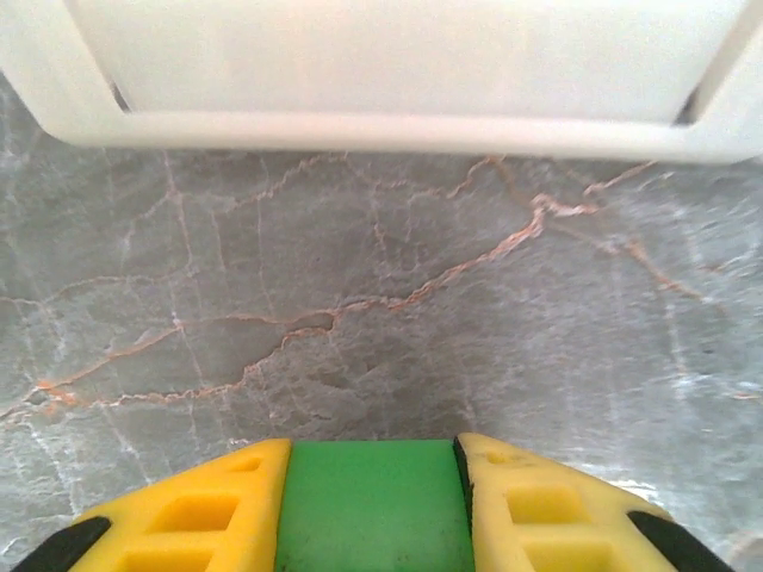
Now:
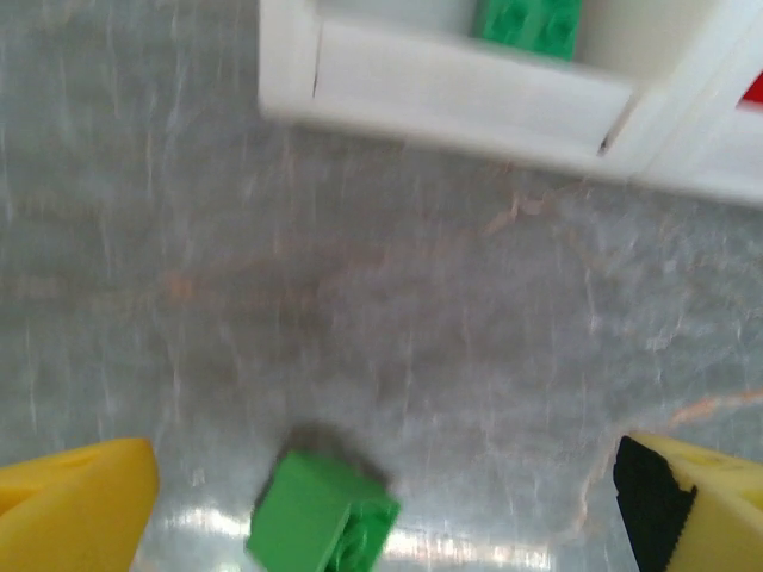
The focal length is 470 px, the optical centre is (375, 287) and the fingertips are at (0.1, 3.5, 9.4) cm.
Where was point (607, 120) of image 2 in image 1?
[697, 60]
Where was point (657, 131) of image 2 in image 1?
out of view
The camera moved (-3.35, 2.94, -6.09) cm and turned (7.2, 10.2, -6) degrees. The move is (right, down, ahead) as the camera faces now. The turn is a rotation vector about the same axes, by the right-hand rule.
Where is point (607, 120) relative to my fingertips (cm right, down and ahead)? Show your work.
Same point in image 1: (697, 60)
Lens distortion: small
With the camera's turn undone = (697, 60) rotated by (-7.2, -10.2, 6) degrees = (591, 172)
Parallax in y = 172 − 120 = 52 px
Pixels from centre = 172 − 287 = -115 px
Depth = (focal length × move down − pixels from centre × move ahead) ÷ parallax = (470 × 2.94 − (-115) × (-6.09)) ÷ 52 = (1381.8 − 700.35) ÷ 52 = 681.45 ÷ 52 = 13.1 cm
Right of the camera = (x − centre x) × depth ÷ focal length = (607 − 375) × 13.1 ÷ 470 = 6.5 cm
Down from the camera = (y − centre y) × depth ÷ focal length = (120 − 287) × 13.1 ÷ 470 = -4.7 cm
Offset = (right, down, depth) − fingertips = (6.5, -4.7, 13.1) − (0.1, 3.5, 9.4) = (6.4, -8.2, 3.7) cm
Would the fingertips close on that exact spot? no
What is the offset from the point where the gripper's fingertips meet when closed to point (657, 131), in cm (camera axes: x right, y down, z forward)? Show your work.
Same point in image 1: out of view, so can't triangulate
Depth ≈ 13.5 cm
Right of the camera = (x − centre x) × depth ÷ focal length = (657 − 375) × 13.5 ÷ 470 = 8.1 cm
Down from the camera = (y − centre y) × depth ÷ focal length = (131 − 287) × 13.5 ÷ 470 = -4.5 cm
Offset = (right, down, depth) − fingertips = (8.1, -4.5, 13.5) − (0.1, 3.5, 9.4) = (8.0, -8.0, 4.1) cm
Would the fingertips close on that exact spot? no
